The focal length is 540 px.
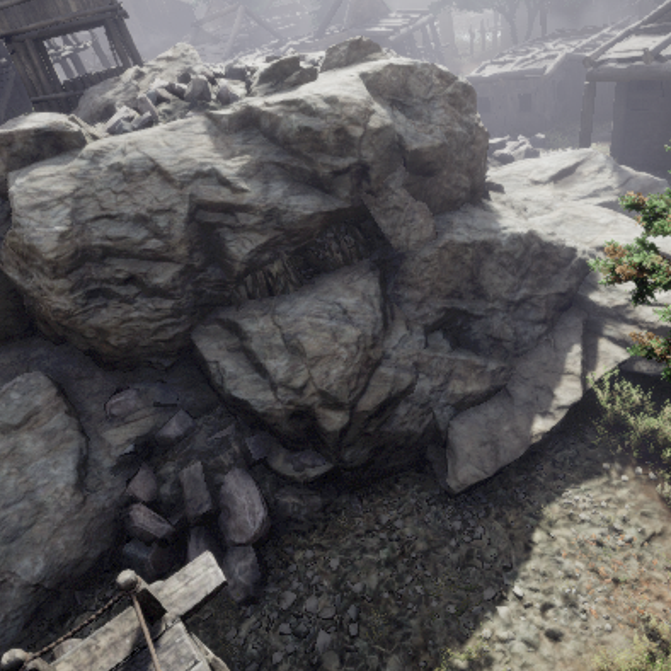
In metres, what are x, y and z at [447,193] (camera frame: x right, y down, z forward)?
(2.63, -3.36, 12.41)

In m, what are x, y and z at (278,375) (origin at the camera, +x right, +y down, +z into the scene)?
(-0.98, 0.66, 9.72)

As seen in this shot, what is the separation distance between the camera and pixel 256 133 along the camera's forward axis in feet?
36.9

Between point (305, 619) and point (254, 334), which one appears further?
point (254, 334)

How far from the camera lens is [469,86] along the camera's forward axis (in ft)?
41.6

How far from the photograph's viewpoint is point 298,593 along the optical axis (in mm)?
9044

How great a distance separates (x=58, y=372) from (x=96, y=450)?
2.11m

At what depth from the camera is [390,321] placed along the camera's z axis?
35.7 ft

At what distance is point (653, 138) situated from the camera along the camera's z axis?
19.7m

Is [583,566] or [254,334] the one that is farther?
[254,334]

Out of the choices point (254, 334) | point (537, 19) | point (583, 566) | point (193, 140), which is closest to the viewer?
point (583, 566)

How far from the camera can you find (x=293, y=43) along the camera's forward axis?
33630 millimetres

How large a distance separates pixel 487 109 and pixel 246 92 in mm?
21464

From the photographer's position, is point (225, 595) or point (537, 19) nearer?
point (225, 595)

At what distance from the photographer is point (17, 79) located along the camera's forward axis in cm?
2271

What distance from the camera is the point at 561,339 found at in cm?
1133

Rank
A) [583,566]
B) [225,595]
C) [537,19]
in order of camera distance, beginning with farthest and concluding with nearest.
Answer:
1. [537,19]
2. [225,595]
3. [583,566]

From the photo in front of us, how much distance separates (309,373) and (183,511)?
325 centimetres

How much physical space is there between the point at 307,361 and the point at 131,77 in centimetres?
1171

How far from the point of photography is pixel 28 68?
17159 millimetres

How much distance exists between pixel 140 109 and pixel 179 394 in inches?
264

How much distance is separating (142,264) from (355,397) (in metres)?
4.85

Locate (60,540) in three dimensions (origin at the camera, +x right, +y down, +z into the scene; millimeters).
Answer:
(-4609, 3397, 9699)
